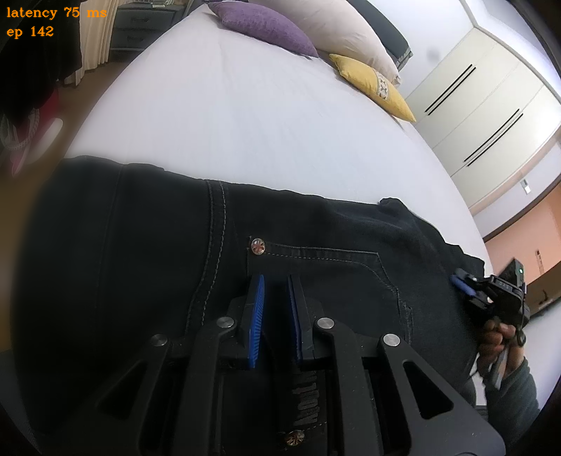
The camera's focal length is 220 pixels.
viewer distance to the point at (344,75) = 68.7cm.
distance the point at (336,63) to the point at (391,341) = 112.9cm.
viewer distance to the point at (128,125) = 15.4cm.
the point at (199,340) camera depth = 6.7cm.
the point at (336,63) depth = 78.6cm.
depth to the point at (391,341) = 6.6cm.
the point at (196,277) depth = 11.1cm.
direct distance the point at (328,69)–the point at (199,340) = 99.3cm.
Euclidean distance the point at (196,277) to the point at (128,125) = 16.7cm.
